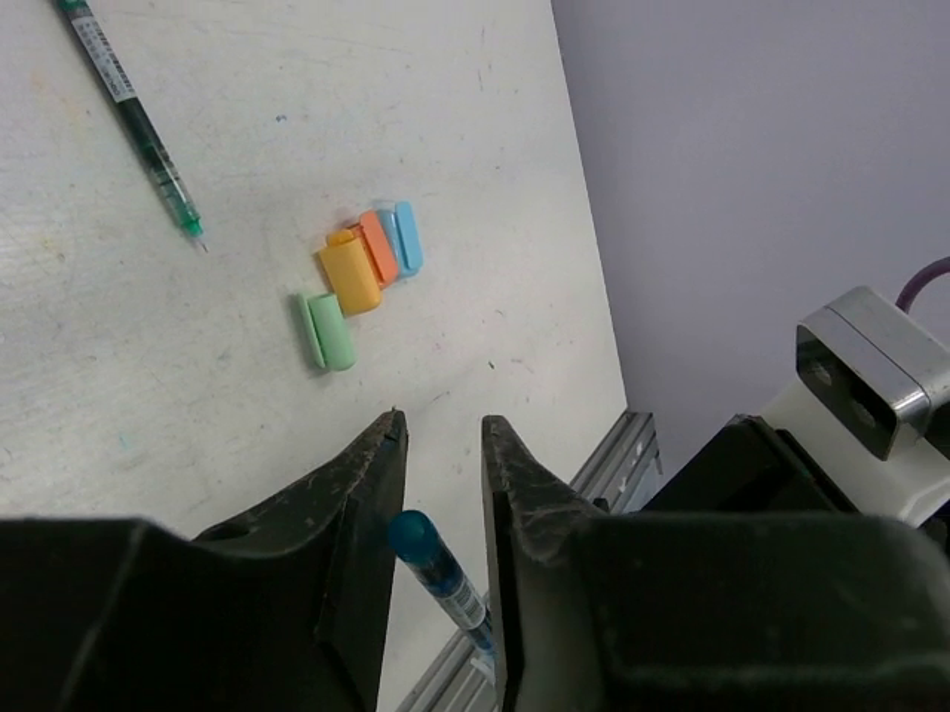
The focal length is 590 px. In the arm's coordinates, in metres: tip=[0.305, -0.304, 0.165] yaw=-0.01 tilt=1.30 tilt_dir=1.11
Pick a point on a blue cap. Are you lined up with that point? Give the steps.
Blue cap: at (413, 540)
Where the gripper would land, going straight down: (131, 437)
Offset right in the picture ≈ -0.020 m (measured in the arm's xy plane; from this camera angle, the point appears right of the landing spot)
Offset up in the picture ≈ -0.025 m
Picture right, in the arm's axes = (cos(yaw), sin(yaw)) = (cos(-0.01), sin(-0.01)) = (1.000, -0.010)
Picture up, in the arm's axes = (-sin(yaw), cos(yaw)) = (0.010, 1.000)
Move = offset right · picture right + offset up · picture up = -0.020 · (1.000, -0.010) + (-0.025) · (0.010, 1.000) = (-0.020, -0.025) m
Target = tip + move = (0.305, -0.304) + (-0.020, -0.025) = (0.285, -0.329) m
Distance to move = √((-0.020)² + (-0.025)²) = 0.032 m
Lined up (within 0.02 m)? 0.032 ≥ 0.02, so no
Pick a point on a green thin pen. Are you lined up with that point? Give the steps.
Green thin pen: at (91, 36)
Where the gripper would land, going straight down: (131, 437)
Offset right in the picture ≈ -0.035 m
Offset up in the picture ≈ 0.151 m
Picture right, in the arm's axes = (cos(yaw), sin(yaw)) = (cos(-0.01), sin(-0.01)) = (1.000, -0.010)
Picture up, in the arm's axes = (-sin(yaw), cos(yaw)) = (0.010, 1.000)
Move = offset right · picture right + offset up · picture up = -0.035 · (1.000, -0.010) + 0.151 · (0.010, 1.000) = (-0.033, 0.151) m
Target = tip + move = (0.305, -0.304) + (-0.033, 0.151) = (0.272, -0.153) m
Distance to move = √((-0.033)² + 0.151²) = 0.155 m
Lined up (within 0.02 m)? 0.155 ≥ 0.02, so no
